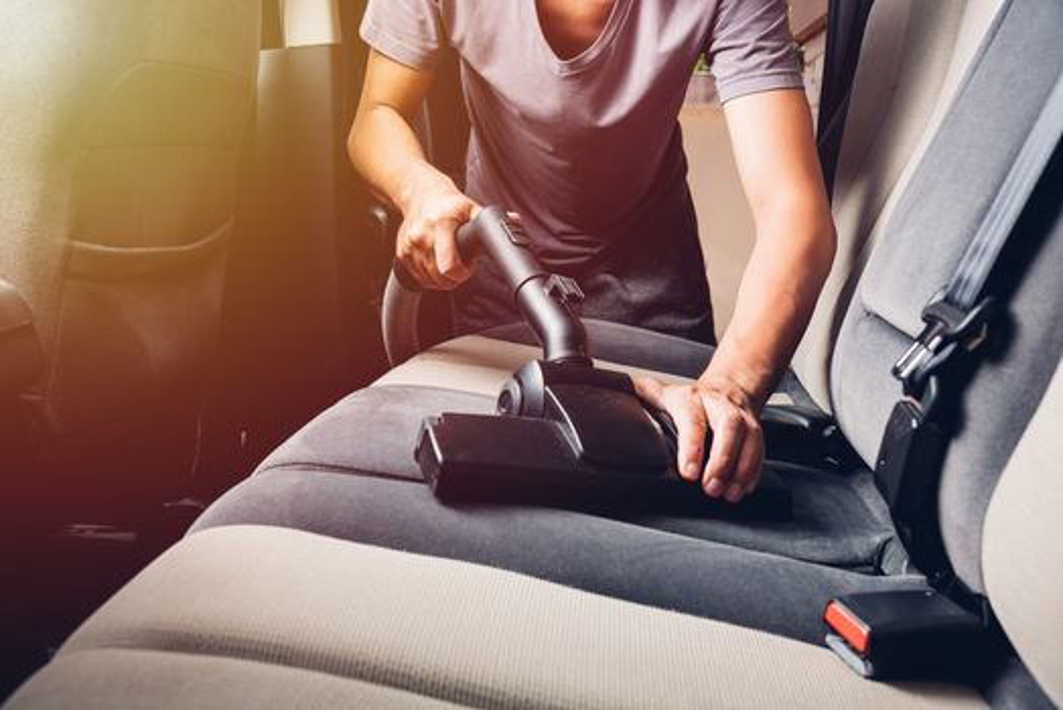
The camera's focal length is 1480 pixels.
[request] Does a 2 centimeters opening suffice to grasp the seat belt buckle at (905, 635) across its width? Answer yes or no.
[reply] no
